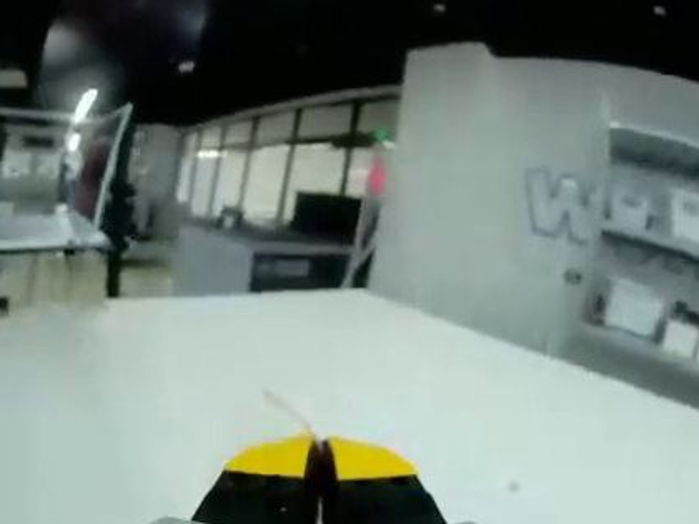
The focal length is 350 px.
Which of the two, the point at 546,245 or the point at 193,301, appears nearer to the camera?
the point at 193,301

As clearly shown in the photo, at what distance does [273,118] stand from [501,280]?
12.530 feet

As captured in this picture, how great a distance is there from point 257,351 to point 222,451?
25.7 centimetres

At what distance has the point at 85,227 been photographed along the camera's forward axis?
1.769 ft

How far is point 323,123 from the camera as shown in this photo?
4198mm

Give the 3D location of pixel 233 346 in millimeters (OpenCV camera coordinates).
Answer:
(-185, 138, 537)

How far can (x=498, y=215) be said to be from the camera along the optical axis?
100.12 inches

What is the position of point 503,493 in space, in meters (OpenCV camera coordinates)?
(0.172, 0.241, 0.290)

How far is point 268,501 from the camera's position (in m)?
0.066

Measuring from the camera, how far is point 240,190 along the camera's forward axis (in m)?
5.018

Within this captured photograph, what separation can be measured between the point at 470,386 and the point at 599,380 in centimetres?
41.7

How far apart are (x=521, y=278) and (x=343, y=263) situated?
1.460 m

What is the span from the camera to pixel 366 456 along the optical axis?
0.092m

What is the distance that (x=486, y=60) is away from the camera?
2513mm

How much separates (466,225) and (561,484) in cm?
257.4

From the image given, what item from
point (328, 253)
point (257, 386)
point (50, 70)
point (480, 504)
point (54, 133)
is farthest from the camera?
point (54, 133)

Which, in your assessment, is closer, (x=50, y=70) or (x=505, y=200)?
(x=50, y=70)

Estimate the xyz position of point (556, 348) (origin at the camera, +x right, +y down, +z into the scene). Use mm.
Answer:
(1523, 606, 2190)

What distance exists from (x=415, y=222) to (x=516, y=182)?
37.78 inches

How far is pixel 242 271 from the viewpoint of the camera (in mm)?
2282

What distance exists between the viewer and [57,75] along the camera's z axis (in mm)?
530

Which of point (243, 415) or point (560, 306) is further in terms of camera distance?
point (560, 306)

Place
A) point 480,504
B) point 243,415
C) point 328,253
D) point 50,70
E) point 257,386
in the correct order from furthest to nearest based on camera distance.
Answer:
1. point 328,253
2. point 50,70
3. point 257,386
4. point 243,415
5. point 480,504
